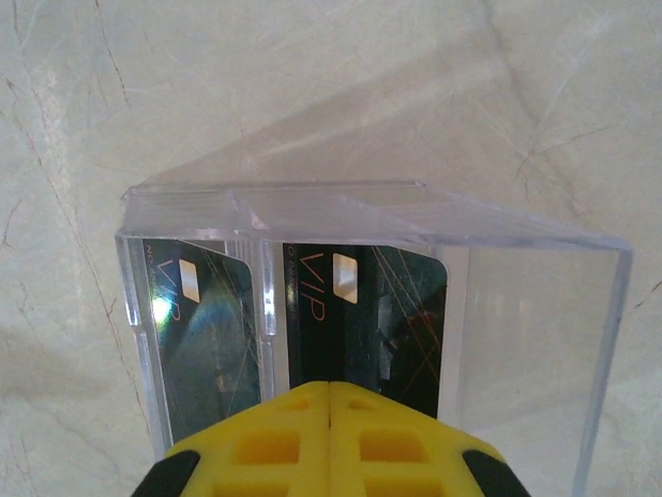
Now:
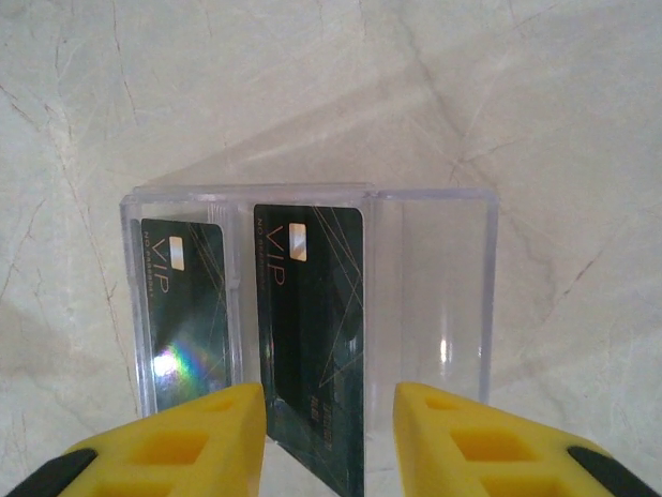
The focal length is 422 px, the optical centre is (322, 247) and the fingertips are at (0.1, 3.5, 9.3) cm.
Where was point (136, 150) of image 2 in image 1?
[130, 140]
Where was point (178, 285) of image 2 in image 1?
[192, 315]
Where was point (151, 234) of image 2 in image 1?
[155, 249]
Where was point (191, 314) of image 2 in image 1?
[208, 348]
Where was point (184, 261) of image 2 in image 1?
[199, 292]
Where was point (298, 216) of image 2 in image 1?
[347, 250]
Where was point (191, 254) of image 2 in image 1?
[207, 284]
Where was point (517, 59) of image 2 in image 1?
[618, 20]
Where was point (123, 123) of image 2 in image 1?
[111, 105]
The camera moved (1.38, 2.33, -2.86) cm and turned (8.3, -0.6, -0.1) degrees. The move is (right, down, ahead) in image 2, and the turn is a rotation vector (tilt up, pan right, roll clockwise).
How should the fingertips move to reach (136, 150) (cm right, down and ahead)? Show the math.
Match in image 1: (130, 140)
Lens distortion: small
Corrected for the turn = (130, 140) rotated by (-8.3, 0.6, 0.1) degrees = (140, 203)
Parallax in y = 203 - 150 = 53 px
Pixels from centre = 203 - 247 = -44 px
Depth = (focal length × move down - pixels from centre × move ahead) / parallax = (422 × 2.33 - (-44) × (-2.86)) / 53 = (983.26 - 125.84) / 53 = 857.42 / 53 = 16.2 cm
Right of the camera = (x - centre x) × depth / focal length = (136 - 322) × 16.2 / 422 = -7.1 cm
Down from the camera = (y - centre y) × depth / focal length = (150 - 247) × 16.2 / 422 = -3.7 cm
From the fingertips = (right, down, depth) - fingertips = (-7.1, -3.7, 16.2) - (0.1, 3.5, 9.3) = (-7.2, -7.2, 6.9) cm
Between the fingers? no
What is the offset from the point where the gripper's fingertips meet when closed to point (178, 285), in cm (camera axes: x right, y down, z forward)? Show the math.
Match in image 1: (192, 315)
Lens distortion: small
Corrected for the turn = (192, 315) rotated by (-8.3, 0.6, 0.1) degrees = (192, 379)
Parallax in y = 379 - 285 = 94 px
Pixels from centre = 379 - 247 = 132 px
Depth = (focal length × move down - pixels from centre × move ahead) / parallax = (422 × 2.33 - 132 × (-2.86)) / 94 = (983.26 - (-377.52)) / 94 = 1360.78 / 94 = 14.5 cm
Right of the camera = (x - centre x) × depth / focal length = (178 - 322) × 14.5 / 422 = -4.9 cm
Down from the camera = (y - centre y) × depth / focal length = (285 - 247) × 14.5 / 422 = 1.3 cm
From the fingertips = (right, down, depth) - fingertips = (-4.9, 1.3, 14.5) - (0.1, 3.5, 9.3) = (-5.0, -2.2, 5.2) cm
Between the fingers? no
